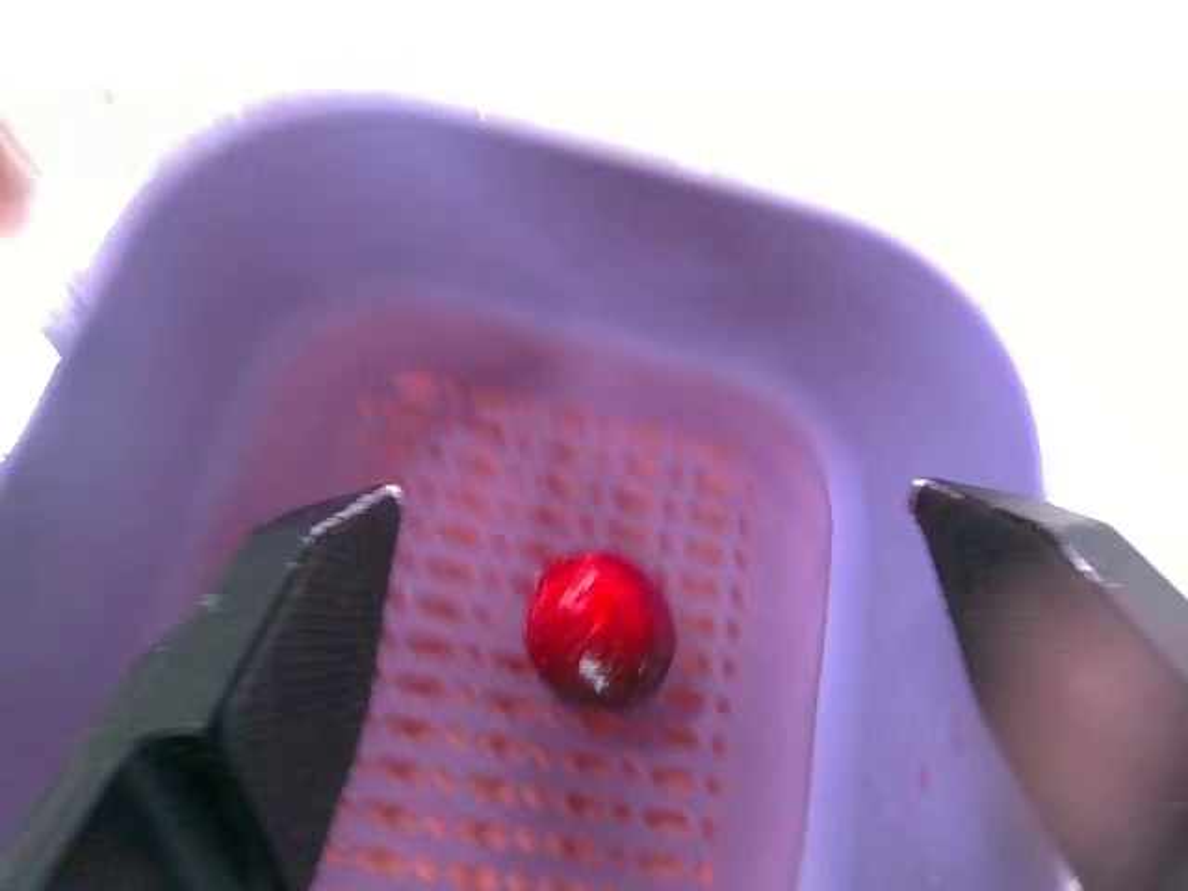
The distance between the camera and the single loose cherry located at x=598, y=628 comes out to 14.2 cm.
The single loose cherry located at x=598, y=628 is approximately 3.2 cm in width.
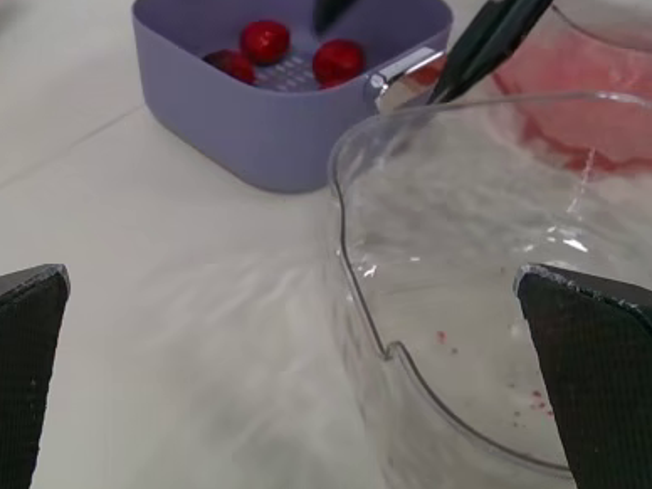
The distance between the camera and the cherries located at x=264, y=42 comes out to 41.3 cm.
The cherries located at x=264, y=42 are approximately 3.2 cm in width.
